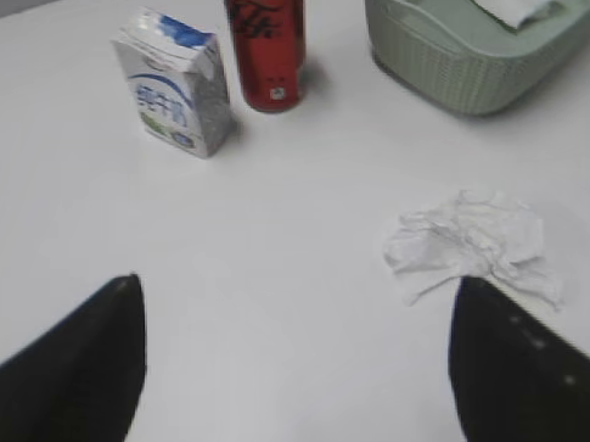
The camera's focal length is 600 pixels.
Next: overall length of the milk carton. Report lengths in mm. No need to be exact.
111
